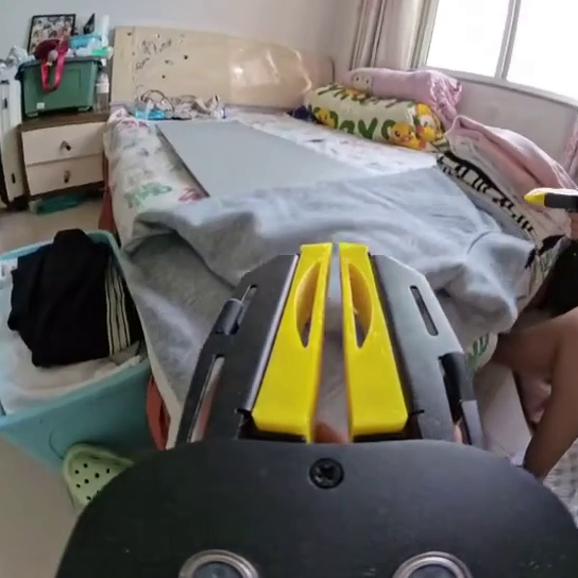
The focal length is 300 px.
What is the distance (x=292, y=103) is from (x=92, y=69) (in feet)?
9.316

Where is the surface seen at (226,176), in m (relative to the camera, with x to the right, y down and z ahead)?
(-0.230, -0.390, 1.007)

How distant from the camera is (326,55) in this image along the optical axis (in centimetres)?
380.0

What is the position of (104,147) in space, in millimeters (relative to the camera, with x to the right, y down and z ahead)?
(-1729, -1192, 2256)

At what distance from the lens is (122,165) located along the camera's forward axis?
122.7cm

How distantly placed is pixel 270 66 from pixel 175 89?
1441 millimetres

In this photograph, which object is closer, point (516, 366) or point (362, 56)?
point (516, 366)

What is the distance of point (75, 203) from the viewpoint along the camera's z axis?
8.425 ft

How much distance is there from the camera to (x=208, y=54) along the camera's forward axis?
3049 mm

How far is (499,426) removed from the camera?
3.829 ft

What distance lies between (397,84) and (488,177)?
7.540 feet

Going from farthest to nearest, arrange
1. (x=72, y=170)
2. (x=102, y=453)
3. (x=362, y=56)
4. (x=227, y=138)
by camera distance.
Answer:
(x=362, y=56) > (x=72, y=170) > (x=227, y=138) > (x=102, y=453)

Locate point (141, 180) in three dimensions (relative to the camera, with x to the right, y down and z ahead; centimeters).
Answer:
(-57.4, -39.0, 102.5)

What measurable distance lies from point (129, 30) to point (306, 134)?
8.957ft

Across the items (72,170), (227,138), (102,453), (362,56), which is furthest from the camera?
(362,56)

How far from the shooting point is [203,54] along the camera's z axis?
301.4 centimetres

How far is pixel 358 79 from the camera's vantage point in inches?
114.29

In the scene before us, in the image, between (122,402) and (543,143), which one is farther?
(543,143)

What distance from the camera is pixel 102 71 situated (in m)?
2.437

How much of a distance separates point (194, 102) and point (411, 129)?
227.0 centimetres

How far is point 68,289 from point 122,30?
3494mm

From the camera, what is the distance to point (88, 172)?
2.467 m

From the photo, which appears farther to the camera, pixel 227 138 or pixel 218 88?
pixel 218 88
